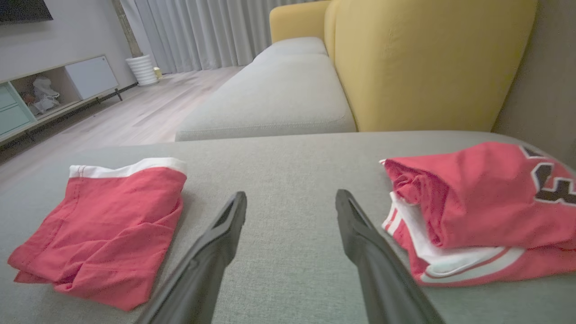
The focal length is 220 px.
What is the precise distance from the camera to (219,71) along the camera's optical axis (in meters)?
3.311

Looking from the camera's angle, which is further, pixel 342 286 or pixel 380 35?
pixel 380 35

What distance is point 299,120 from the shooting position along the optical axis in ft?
2.035

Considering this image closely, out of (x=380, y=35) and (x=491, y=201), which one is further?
(x=380, y=35)

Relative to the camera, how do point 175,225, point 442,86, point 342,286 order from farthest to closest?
point 442,86 > point 175,225 > point 342,286

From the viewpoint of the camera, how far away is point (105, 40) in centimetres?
262.4

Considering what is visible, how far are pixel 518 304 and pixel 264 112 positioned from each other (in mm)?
628

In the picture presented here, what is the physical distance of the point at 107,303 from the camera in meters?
0.202

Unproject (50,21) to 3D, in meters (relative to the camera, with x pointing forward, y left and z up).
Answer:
(2.005, 2.346, 1.566)

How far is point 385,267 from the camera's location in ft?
0.227

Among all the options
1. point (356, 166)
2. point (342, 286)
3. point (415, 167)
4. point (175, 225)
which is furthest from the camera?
point (356, 166)

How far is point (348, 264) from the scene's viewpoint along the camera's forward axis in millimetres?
214

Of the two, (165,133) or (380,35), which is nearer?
(380,35)

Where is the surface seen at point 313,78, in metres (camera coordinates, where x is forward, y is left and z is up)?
(0.868, -0.098, 0.397)

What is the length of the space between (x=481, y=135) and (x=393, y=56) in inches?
9.28

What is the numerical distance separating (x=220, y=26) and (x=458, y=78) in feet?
12.268

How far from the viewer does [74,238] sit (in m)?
0.234

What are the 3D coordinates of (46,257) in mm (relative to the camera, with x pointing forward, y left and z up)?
(218, 253, -81)

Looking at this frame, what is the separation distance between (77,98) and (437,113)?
2.881 m

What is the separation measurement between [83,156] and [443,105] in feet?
2.783

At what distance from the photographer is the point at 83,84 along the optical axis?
2.040m

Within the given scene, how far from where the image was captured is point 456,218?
18.2cm

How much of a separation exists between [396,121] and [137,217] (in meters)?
0.549
